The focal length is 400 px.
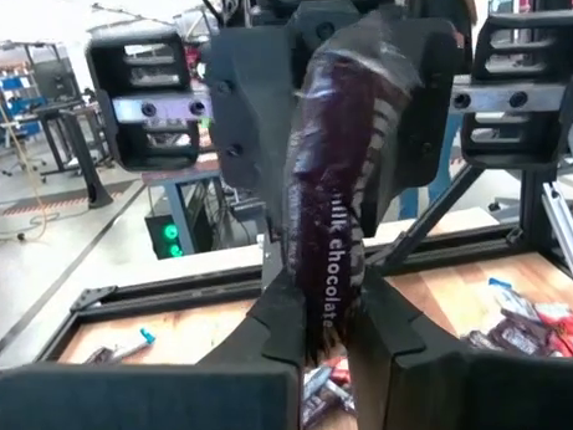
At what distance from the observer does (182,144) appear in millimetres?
182

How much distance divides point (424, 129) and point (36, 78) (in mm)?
5629

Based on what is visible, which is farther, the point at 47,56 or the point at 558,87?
the point at 47,56

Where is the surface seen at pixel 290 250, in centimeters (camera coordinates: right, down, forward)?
(0.1, 0.8, 9.0)

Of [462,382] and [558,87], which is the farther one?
[558,87]

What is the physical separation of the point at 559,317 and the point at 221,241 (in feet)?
7.336

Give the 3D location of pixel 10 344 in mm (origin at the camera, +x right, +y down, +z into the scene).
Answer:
(-1543, 726, 2216)

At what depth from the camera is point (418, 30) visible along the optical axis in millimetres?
128

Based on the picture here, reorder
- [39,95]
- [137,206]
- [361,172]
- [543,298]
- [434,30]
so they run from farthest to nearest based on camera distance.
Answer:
[39,95]
[137,206]
[543,298]
[434,30]
[361,172]

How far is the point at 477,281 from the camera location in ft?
1.891

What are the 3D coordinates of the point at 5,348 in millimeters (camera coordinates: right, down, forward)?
(-1560, 742, 2200)

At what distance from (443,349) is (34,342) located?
104.81 inches

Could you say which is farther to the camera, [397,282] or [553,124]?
[397,282]

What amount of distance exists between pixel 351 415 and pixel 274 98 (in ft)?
1.217

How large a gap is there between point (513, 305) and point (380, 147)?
491mm

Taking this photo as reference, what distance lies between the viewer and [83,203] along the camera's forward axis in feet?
14.678

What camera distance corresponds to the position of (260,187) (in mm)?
153

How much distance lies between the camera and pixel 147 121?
0.561 ft

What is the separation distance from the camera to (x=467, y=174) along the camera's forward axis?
0.567 meters

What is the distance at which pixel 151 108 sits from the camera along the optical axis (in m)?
0.164

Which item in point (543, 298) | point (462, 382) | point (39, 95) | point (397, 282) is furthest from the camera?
point (39, 95)

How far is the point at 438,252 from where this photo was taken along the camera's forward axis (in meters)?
0.635

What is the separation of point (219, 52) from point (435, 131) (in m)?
0.080
